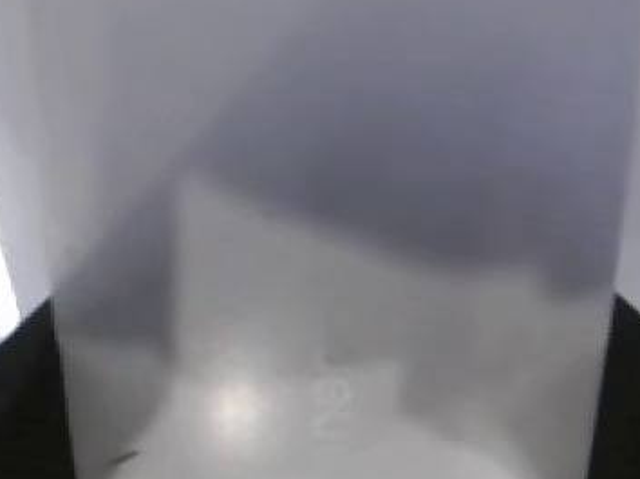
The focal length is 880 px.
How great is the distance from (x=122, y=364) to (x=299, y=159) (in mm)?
31

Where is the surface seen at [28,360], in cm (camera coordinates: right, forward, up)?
(-3.1, 9.7, -1.3)

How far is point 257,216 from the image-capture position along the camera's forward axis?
91mm

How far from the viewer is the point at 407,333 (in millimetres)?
98

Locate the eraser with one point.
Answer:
(335,107)

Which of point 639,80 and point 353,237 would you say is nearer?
point 353,237

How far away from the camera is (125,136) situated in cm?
8.7

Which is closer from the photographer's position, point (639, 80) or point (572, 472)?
point (572, 472)

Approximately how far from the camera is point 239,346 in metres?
0.098

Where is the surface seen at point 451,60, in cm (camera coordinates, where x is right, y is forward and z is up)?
(1.3, 8.5, 1.7)

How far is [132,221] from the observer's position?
0.091 meters

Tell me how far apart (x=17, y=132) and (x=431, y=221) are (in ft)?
0.414

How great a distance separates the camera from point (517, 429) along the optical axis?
0.345ft

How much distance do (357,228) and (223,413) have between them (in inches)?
1.08

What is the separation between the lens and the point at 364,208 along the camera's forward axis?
9.1 centimetres

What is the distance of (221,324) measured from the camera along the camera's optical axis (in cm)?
9.7

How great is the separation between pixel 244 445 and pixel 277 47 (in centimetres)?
4.7

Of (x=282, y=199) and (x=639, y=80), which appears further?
(x=639, y=80)
